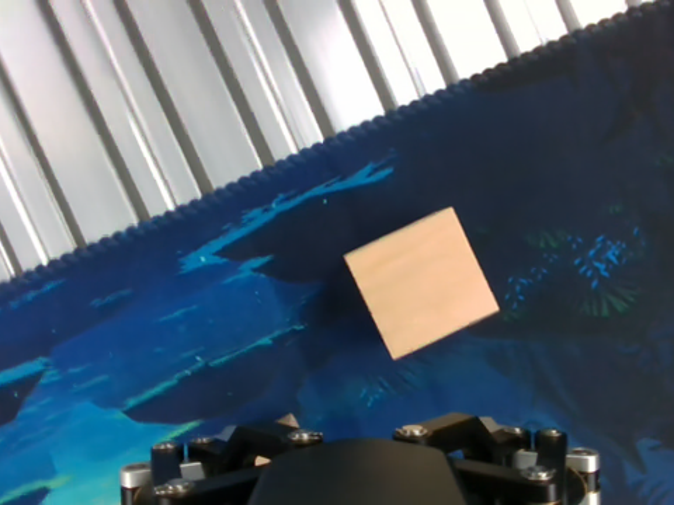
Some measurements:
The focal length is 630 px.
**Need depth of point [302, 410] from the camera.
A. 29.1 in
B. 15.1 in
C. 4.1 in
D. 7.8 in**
B. 15.1 in

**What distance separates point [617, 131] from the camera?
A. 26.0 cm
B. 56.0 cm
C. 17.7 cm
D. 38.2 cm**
D. 38.2 cm

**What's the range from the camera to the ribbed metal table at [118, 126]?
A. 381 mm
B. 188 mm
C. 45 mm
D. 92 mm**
A. 381 mm

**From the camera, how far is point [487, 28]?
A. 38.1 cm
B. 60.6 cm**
A. 38.1 cm

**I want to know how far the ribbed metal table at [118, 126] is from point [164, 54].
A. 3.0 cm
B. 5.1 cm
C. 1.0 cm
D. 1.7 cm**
B. 5.1 cm

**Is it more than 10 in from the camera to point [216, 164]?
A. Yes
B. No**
A. Yes

